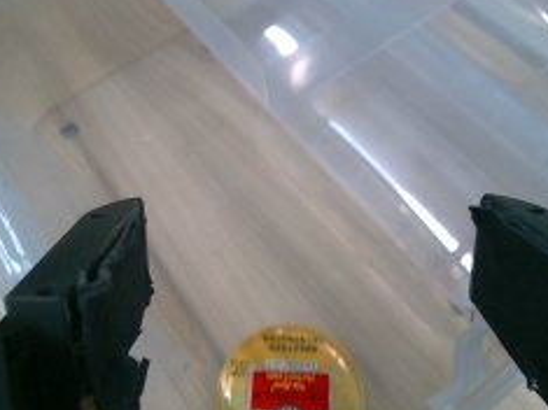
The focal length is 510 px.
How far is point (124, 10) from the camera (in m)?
0.348
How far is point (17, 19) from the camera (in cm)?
30.6
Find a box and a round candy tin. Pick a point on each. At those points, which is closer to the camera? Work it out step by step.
Box: at (437, 57), depth ≈ 34.8 cm
Round candy tin: at (292, 397), depth ≈ 23.1 cm
Depths: 23.1 < 34.8
Closer: round candy tin
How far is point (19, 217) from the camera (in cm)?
21.6
